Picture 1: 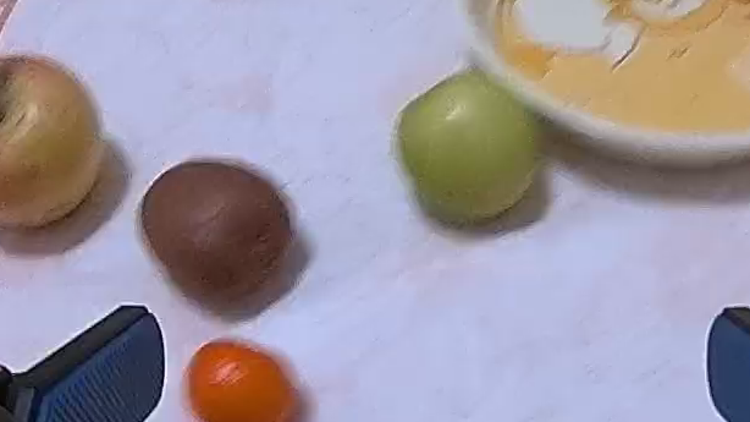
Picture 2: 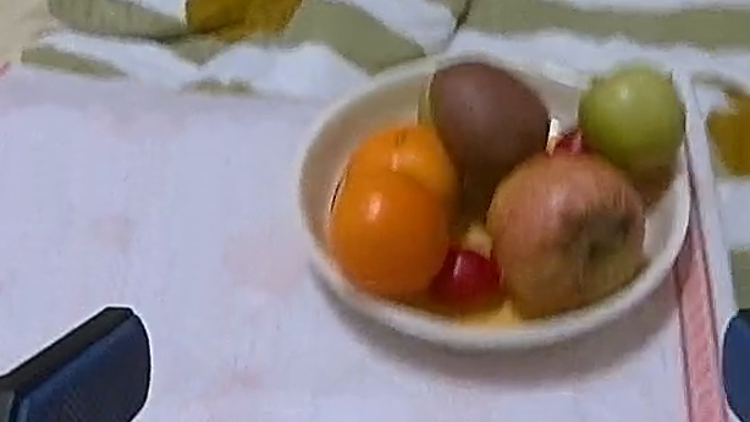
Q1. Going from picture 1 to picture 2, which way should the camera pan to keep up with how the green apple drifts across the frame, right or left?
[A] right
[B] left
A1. [A]

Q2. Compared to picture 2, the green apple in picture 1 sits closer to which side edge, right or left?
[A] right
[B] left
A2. [B]

